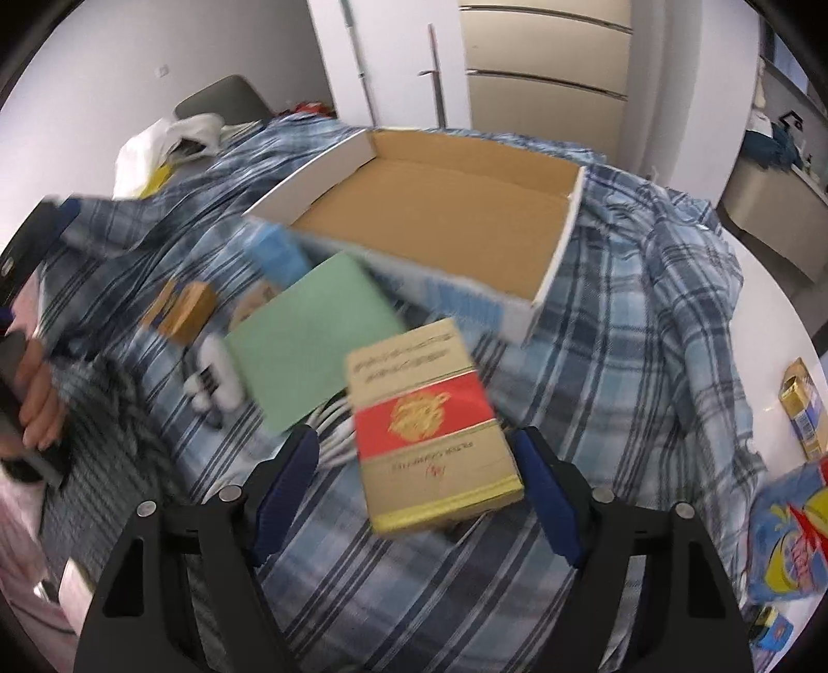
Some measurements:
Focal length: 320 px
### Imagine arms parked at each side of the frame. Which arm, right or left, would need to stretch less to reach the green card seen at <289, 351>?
left

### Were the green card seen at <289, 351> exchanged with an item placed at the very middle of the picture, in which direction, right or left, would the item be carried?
left

